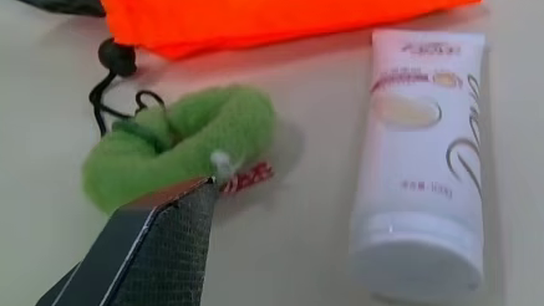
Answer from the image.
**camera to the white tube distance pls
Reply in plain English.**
Around 6.0 in.

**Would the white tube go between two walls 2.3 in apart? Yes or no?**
yes

